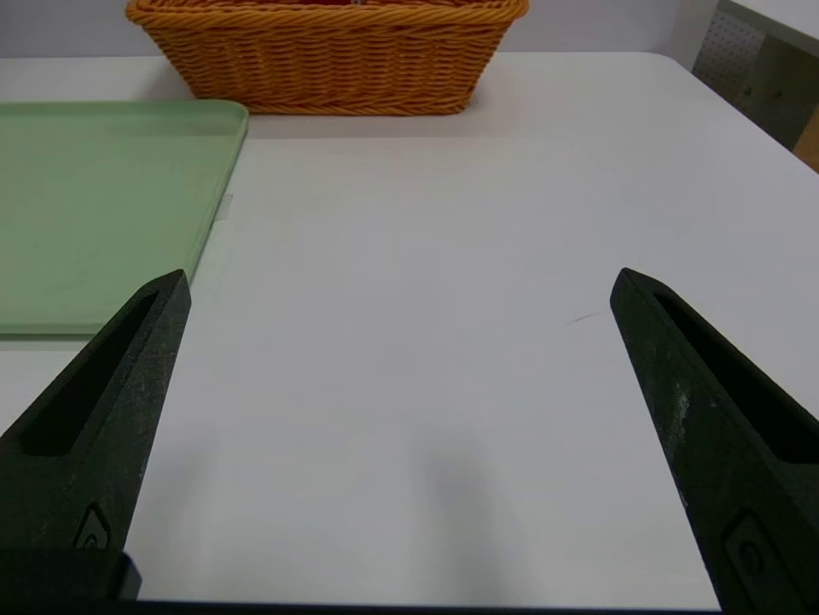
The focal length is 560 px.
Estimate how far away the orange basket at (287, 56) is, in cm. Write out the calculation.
Actual span ≈ 24.2 cm
Edges: (168, 57), (490, 57)
Span in pixels = 490 - 168 = 322 px
Depth = focal length · actual span / span in pixels = 560 · 24.2 / 322 = 42.1 cm
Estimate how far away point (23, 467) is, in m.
0.067
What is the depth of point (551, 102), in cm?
47.1
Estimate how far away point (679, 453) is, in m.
0.091
